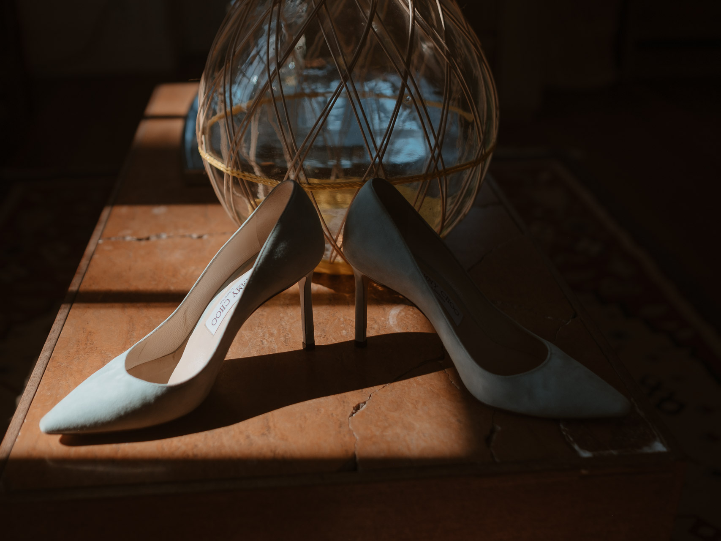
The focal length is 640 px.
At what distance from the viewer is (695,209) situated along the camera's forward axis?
1557mm

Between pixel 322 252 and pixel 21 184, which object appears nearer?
pixel 322 252

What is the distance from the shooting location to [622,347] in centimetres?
105

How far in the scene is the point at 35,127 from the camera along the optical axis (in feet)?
6.83

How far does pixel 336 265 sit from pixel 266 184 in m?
0.14

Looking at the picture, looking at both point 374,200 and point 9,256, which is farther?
point 9,256

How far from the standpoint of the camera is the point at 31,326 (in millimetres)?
1073

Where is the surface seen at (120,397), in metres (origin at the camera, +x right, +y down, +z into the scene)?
(-0.19, 0.10, 0.51)

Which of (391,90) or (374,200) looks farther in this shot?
(391,90)

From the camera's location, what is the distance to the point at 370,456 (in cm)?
52

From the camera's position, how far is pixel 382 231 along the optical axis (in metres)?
0.60

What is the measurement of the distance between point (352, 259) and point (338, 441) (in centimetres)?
18

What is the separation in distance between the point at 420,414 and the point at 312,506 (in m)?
0.13

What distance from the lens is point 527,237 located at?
89 cm

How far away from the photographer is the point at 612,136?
203cm

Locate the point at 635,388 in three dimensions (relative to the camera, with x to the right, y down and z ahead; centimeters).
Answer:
(26, 11, 60)

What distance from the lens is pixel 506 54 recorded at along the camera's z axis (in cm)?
208

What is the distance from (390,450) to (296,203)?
231mm

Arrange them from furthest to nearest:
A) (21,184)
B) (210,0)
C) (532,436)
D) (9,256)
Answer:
1. (210,0)
2. (21,184)
3. (9,256)
4. (532,436)

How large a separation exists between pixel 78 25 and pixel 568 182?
1.96 m

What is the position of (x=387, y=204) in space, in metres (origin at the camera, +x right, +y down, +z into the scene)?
(0.03, -0.07, 0.64)

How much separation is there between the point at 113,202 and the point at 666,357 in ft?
2.98

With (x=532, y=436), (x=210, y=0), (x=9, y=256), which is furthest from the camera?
(x=210, y=0)
